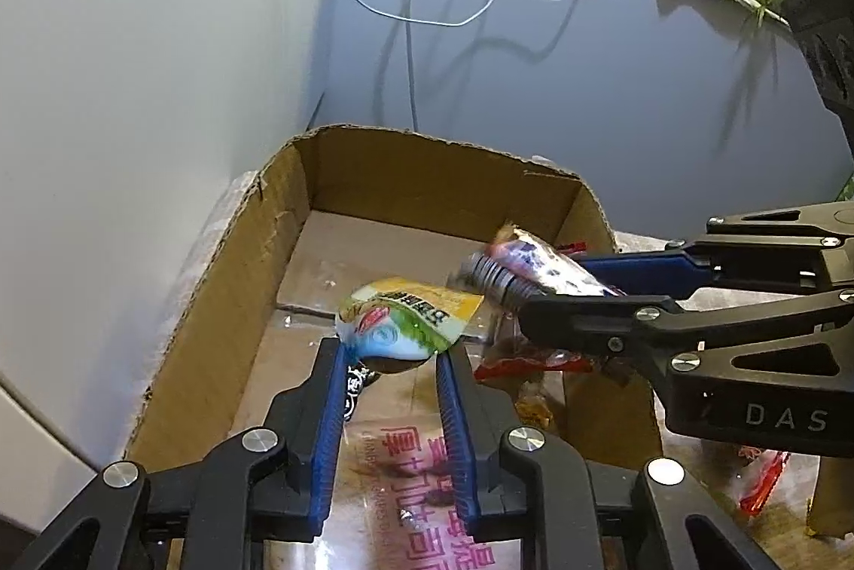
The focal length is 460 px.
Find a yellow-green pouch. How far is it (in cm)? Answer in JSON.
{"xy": [403, 320], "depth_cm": 11.4}
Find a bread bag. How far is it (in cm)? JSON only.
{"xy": [400, 547], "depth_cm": 12.2}
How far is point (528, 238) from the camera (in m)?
0.165
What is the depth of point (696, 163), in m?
0.709
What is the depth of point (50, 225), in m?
0.132
